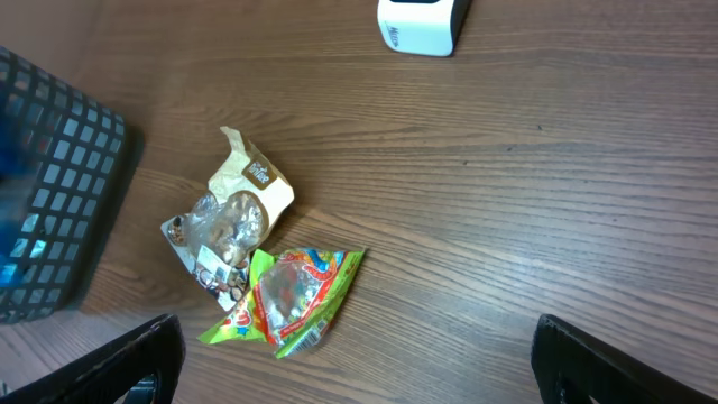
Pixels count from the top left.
Q: Relative to where the packet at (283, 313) is in the frame, is the white barcode scanner up or down?
A: up
Q: Where the packet is the reference, is the white barcode scanner right or left of it in the photo?
A: right
